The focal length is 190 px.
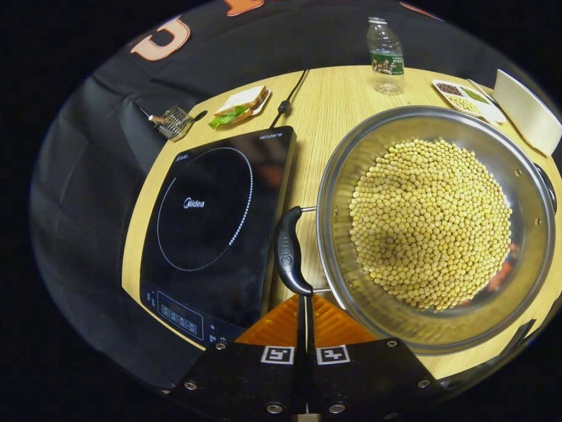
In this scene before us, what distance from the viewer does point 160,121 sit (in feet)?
1.245

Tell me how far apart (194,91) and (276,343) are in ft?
3.079

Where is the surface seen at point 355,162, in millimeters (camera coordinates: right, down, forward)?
(79, -61, 187)

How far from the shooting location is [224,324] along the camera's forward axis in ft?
0.543

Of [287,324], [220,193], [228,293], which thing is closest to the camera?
[287,324]

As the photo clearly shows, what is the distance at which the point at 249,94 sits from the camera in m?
0.362

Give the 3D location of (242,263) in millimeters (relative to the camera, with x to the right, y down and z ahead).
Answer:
(-40, 60, 184)

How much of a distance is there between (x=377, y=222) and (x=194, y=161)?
0.291 m

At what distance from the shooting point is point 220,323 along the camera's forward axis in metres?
0.167

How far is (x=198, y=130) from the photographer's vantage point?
1.463 feet

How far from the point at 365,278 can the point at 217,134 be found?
430 mm

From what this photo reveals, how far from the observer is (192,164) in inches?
11.15

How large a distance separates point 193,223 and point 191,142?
1.081 ft

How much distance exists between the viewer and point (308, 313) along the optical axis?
0.343 ft

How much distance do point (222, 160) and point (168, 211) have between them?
0.410ft

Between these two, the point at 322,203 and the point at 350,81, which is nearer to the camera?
the point at 322,203

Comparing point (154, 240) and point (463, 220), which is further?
point (154, 240)

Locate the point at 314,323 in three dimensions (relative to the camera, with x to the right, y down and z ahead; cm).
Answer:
(1.8, 7.5, 9.1)

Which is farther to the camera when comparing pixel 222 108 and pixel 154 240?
pixel 222 108

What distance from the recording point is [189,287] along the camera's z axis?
198 millimetres

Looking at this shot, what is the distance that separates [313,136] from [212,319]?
32.6 centimetres

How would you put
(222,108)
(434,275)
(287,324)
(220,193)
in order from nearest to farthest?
(287,324), (434,275), (220,193), (222,108)

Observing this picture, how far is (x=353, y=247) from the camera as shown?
0.597ft
